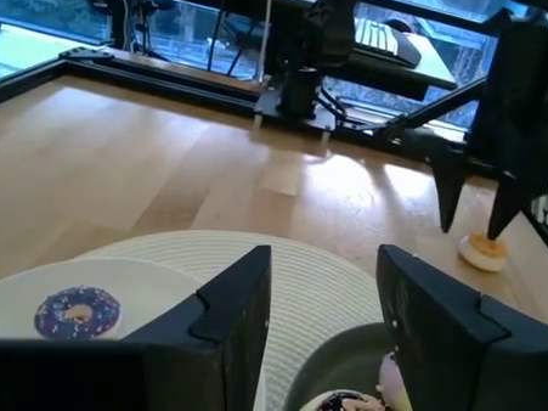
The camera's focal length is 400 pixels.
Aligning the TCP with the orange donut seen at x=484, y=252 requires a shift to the right.
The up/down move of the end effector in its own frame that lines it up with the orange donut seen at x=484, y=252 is 0.136 m down.
